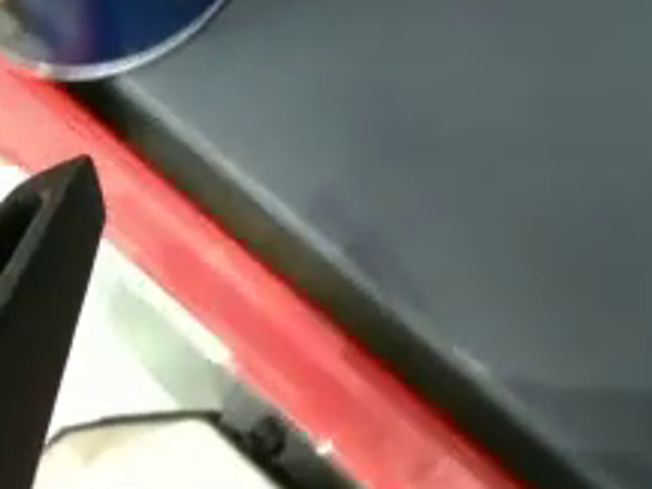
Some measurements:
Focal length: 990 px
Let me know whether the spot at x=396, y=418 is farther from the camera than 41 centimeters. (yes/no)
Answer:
no
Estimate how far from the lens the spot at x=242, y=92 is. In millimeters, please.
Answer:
Estimated at 187 millimeters.
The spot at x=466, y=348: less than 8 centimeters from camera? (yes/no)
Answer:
no
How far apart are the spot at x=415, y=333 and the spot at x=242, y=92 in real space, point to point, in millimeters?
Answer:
Just about 56 millimeters.
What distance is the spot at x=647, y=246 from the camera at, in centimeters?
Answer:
16.5 centimeters or so.
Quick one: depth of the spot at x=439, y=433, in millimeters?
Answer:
169 millimeters from the camera.
